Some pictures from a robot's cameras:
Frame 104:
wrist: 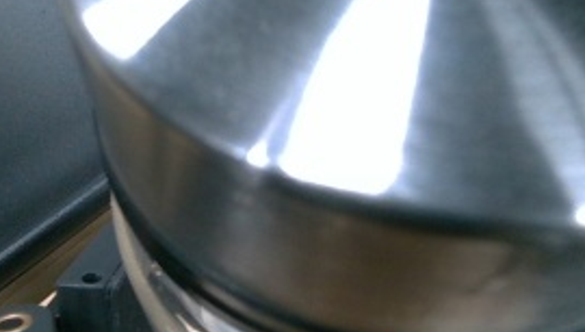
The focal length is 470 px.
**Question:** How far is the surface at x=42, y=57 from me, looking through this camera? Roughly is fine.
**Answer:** 174 mm.

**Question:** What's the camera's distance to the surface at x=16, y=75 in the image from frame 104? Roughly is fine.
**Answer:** 167 mm.

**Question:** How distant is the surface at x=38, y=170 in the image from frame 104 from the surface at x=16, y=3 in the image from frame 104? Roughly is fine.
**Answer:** 94 mm.

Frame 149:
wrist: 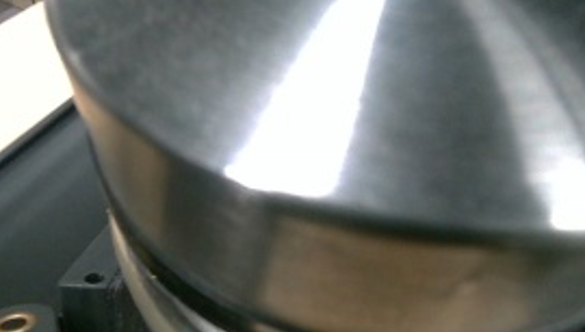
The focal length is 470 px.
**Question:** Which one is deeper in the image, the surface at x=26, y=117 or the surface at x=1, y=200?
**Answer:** The surface at x=26, y=117.

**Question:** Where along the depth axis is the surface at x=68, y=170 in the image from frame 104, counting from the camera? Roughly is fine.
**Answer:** 143 mm.

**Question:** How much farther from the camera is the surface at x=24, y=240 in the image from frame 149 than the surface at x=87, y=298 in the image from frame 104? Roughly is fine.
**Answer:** 166 mm.

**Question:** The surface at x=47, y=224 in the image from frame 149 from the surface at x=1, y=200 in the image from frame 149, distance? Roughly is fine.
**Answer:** 35 mm.

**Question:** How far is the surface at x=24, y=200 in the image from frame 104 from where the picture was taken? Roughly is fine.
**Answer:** 134 mm.

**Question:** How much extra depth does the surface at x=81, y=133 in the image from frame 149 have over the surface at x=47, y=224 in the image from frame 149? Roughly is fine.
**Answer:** 48 mm.

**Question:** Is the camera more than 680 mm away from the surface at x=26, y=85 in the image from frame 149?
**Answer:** Nope.

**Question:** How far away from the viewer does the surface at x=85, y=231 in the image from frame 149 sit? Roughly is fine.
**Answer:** 244 mm.

